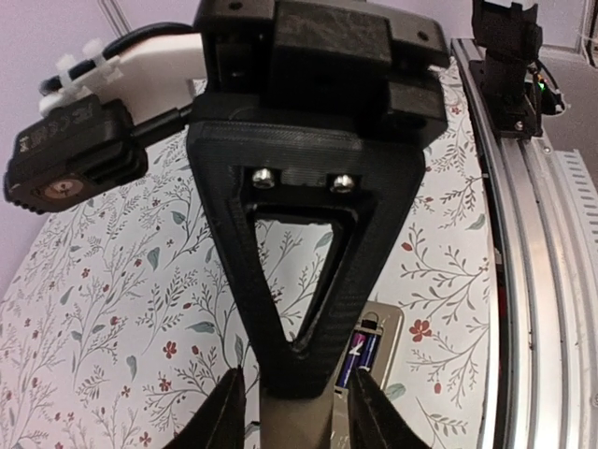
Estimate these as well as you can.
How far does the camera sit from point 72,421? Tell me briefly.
Estimated at 241mm.
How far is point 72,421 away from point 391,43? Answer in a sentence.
The distance is about 413mm.
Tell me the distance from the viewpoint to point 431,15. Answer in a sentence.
Point 431,15 sits about 488mm away.
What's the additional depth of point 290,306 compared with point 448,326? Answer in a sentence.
It's 48mm farther away.
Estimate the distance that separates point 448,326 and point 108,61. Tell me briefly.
Roughly 268mm in a straight line.
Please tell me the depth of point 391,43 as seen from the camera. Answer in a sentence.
It's about 64mm away.
